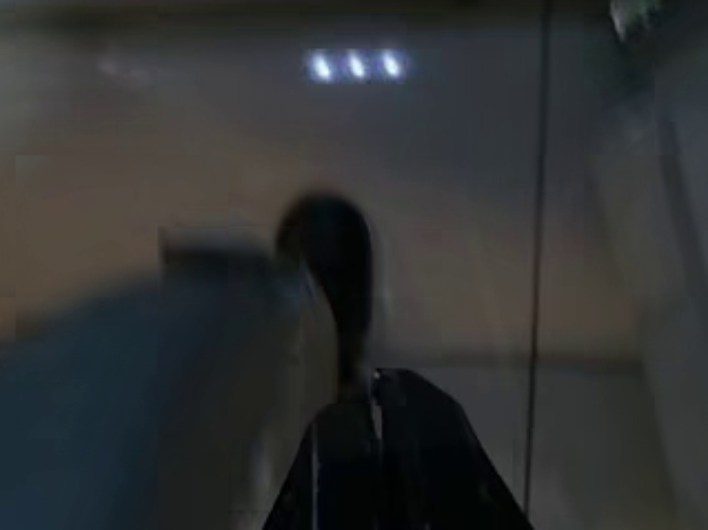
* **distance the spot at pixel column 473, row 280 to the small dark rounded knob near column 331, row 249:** 10.3 centimetres
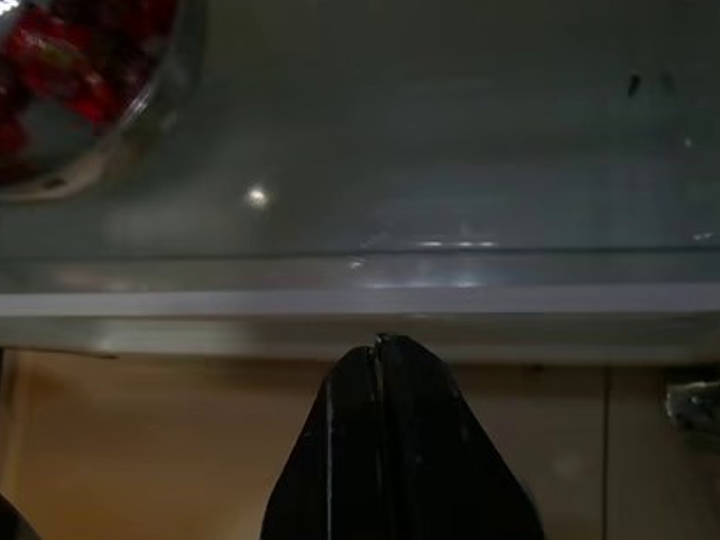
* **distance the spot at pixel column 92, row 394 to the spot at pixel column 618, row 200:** 59.3 centimetres
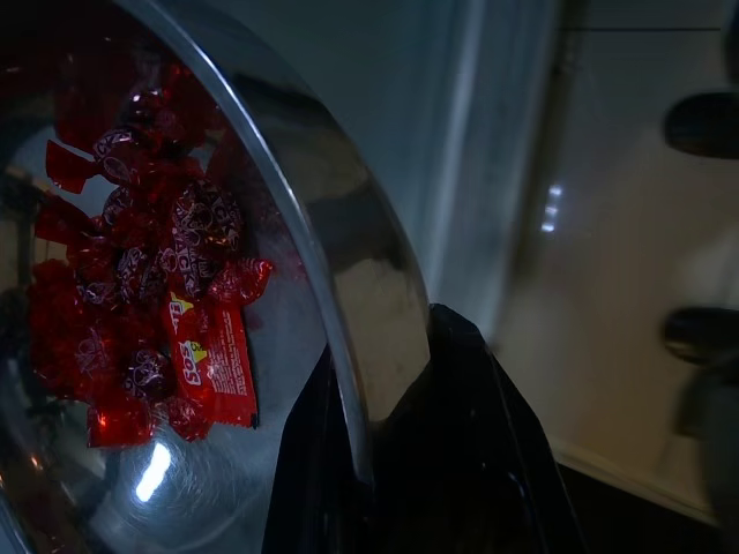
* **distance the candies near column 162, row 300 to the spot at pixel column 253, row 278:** 3.7 centimetres
